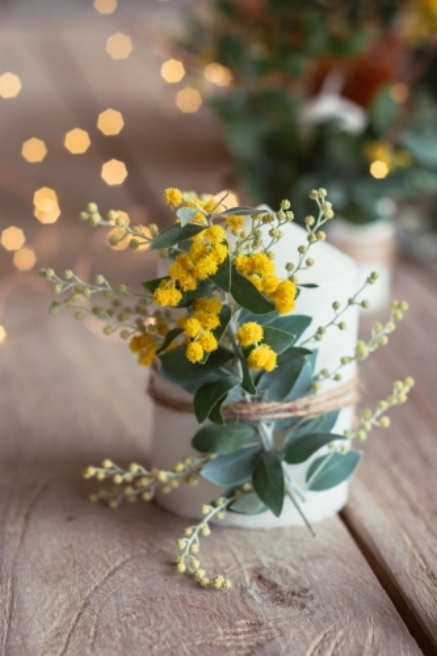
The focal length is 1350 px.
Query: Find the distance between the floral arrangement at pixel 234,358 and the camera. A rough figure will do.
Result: ~46 centimeters.
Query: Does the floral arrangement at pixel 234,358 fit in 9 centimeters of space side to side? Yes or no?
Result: No.
